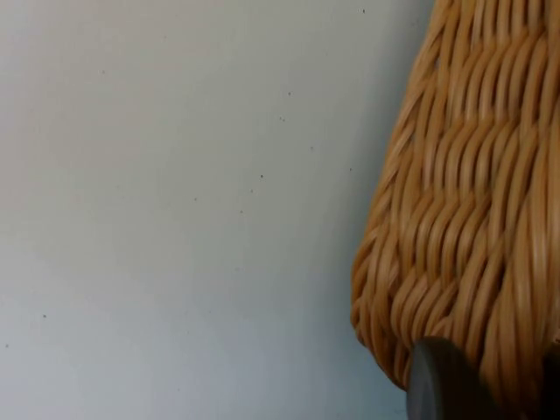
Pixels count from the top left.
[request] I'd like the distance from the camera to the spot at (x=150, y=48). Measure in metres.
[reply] 0.191m.
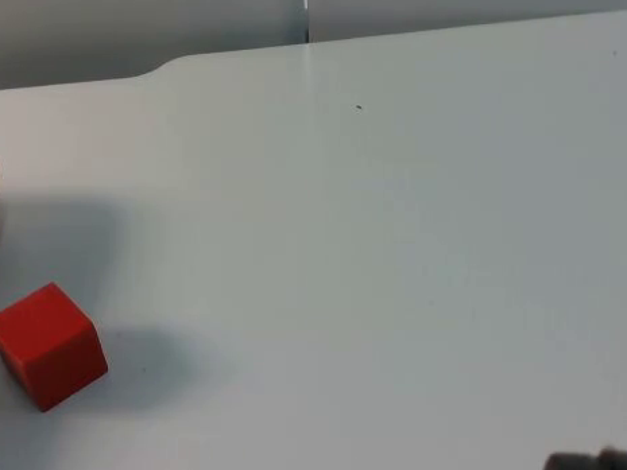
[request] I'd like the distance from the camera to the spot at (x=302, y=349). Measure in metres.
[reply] 0.542m.
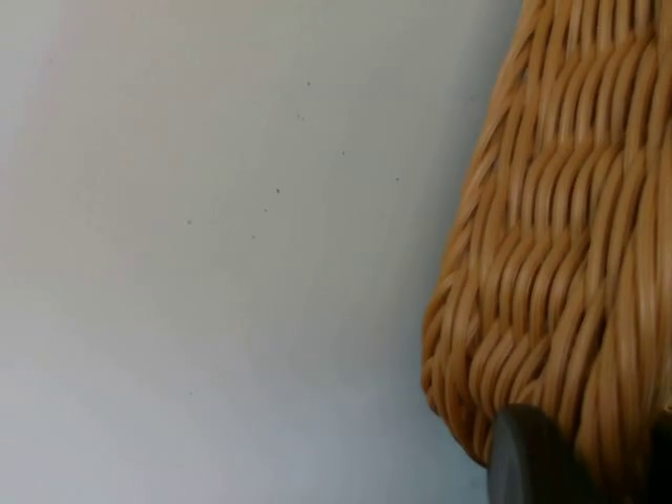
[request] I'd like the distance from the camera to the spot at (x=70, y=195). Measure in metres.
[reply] 0.171m.
